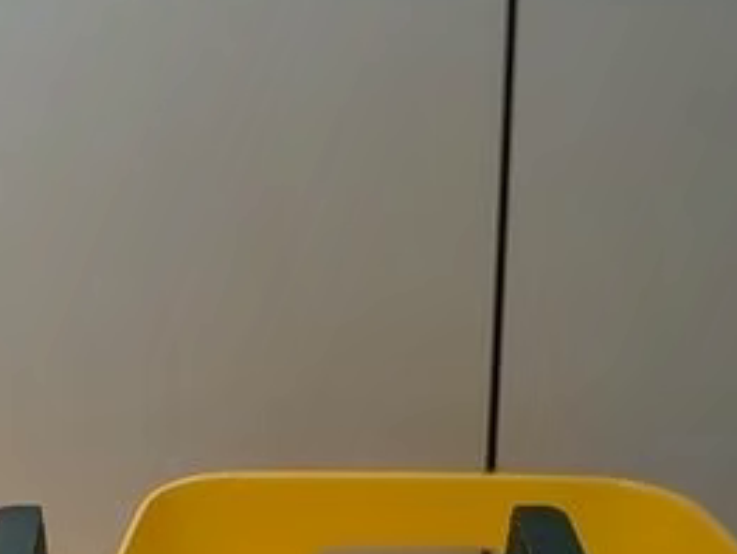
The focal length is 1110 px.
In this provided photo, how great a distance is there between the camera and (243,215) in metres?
0.431

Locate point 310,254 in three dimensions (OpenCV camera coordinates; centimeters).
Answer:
(-2.3, -0.9, 43.7)

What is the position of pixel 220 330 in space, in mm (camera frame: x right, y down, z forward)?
(-60, 21, 440)

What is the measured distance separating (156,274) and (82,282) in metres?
0.030

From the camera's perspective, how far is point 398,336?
0.447 meters

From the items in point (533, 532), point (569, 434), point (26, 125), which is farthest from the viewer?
point (569, 434)

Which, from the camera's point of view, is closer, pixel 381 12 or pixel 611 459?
pixel 381 12

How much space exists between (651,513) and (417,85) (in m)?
0.181

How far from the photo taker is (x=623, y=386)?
1.506 feet

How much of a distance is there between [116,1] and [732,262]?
10.10 inches

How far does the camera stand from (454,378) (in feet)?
1.487

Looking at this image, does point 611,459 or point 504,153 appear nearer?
point 504,153

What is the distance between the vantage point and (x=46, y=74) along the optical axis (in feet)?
1.355

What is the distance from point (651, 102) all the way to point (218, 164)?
16.4cm

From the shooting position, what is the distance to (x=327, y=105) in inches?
16.72

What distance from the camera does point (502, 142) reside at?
434 mm

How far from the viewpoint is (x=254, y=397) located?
17.63 inches

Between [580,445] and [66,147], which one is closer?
[66,147]

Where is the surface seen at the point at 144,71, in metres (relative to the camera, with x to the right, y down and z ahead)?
(-0.085, -0.078, 0.416)

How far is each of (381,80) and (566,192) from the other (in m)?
0.084

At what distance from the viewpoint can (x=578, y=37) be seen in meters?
0.428

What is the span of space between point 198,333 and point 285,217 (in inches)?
2.29

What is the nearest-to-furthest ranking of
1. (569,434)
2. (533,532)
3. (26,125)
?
(533,532) → (26,125) → (569,434)
